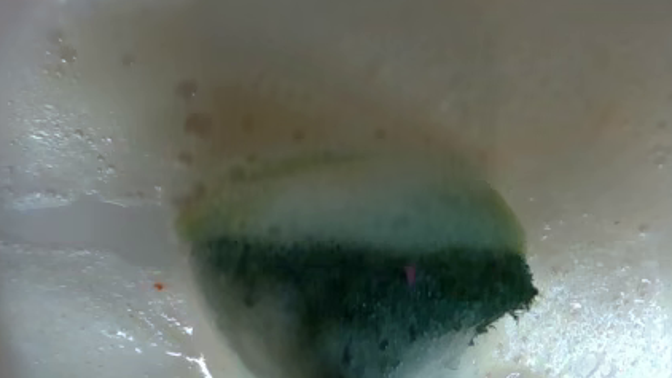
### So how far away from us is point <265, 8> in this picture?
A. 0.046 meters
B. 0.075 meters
B.

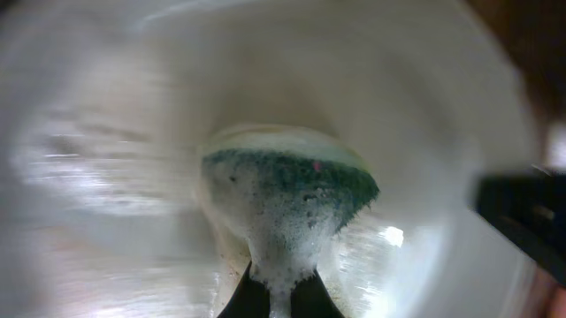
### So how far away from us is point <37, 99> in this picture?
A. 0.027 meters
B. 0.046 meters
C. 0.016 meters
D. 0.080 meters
D.

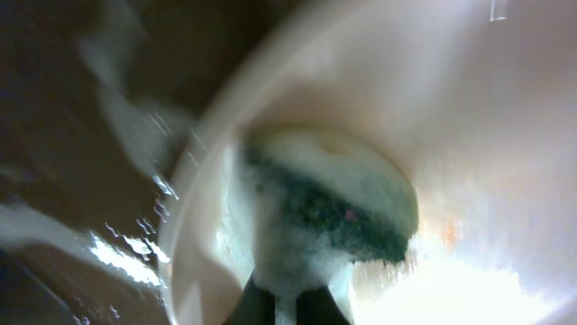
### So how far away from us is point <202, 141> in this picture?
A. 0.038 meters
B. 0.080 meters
B.

